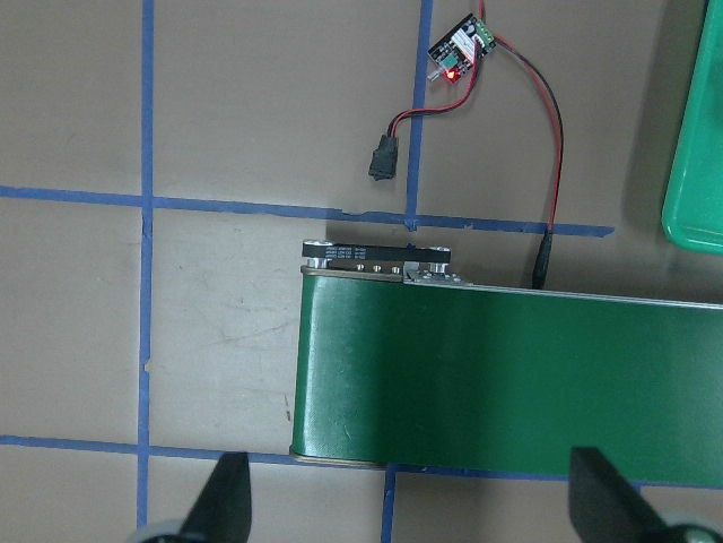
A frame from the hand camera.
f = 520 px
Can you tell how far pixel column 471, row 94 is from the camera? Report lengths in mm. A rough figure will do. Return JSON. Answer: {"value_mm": 457}
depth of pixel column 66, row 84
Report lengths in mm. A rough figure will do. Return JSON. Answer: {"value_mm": 458}
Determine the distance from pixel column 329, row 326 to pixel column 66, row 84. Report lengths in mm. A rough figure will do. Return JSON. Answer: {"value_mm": 316}
